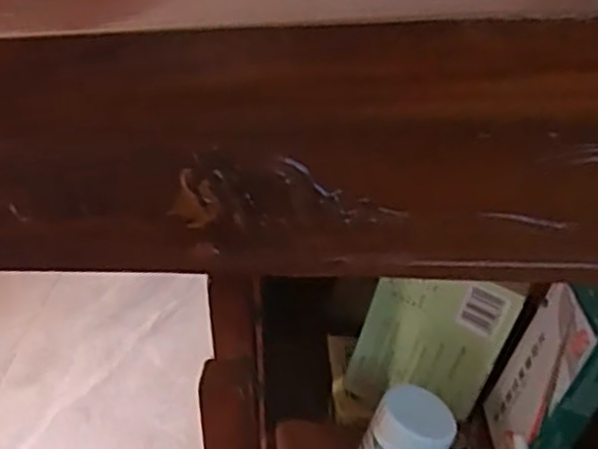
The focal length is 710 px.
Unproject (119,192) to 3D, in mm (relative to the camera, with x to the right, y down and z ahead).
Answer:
(-59, -10, 226)

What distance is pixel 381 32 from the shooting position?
7.06 inches

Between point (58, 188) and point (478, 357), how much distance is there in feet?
1.39

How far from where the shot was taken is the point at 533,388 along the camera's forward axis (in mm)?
530

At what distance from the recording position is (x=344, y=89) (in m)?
0.19

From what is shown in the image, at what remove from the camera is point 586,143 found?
0.21 metres

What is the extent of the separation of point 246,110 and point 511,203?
0.08 m

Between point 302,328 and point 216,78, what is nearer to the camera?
point 216,78

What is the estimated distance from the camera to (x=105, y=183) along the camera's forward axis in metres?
0.22

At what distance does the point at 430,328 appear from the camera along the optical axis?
0.58 metres

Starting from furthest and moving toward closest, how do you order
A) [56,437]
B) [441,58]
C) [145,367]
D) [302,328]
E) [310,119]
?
[145,367] > [56,437] > [302,328] > [310,119] > [441,58]

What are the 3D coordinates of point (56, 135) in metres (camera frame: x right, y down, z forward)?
(-0.074, -0.027, 0.207)

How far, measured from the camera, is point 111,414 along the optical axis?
105.5 centimetres

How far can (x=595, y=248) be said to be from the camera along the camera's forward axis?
23.0cm

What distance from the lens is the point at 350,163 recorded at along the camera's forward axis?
0.717 ft

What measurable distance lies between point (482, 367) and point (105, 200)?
41.7 centimetres

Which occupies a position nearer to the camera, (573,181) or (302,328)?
(573,181)

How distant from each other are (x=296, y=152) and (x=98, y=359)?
3.290 feet

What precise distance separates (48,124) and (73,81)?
0.065 feet

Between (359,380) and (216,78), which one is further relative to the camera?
(359,380)

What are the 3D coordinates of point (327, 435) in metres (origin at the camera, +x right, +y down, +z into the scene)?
(0.020, 0.172, 0.614)

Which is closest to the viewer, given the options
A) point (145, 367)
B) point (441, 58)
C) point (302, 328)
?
point (441, 58)

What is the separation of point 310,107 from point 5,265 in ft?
0.41
